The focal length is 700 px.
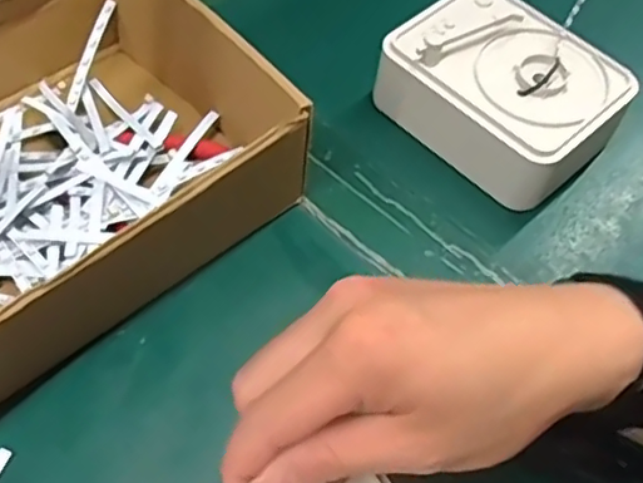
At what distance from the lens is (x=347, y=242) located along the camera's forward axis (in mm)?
394

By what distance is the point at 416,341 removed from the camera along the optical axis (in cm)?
22.3

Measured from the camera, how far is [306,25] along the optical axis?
1253 mm

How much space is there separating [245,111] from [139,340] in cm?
14.1

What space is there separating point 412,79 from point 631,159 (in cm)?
14.6

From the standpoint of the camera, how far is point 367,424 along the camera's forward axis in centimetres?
23.4

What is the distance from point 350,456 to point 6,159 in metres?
0.277

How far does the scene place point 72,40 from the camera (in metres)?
0.436

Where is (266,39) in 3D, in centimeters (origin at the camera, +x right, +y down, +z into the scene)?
(-9.8, -34.2, 127.2)

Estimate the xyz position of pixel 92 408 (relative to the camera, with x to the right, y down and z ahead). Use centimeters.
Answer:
(-11.2, 8.1, 32.7)

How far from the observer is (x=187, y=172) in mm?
392

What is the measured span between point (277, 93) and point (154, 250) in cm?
10.1

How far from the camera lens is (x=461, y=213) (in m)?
0.410

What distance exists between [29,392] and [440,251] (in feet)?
0.750

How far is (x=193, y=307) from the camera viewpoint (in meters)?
0.361

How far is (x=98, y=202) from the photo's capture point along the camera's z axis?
373 millimetres

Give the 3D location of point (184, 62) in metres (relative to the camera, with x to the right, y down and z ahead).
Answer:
(-0.081, -0.102, 0.424)

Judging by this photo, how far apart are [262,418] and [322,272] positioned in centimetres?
15.4
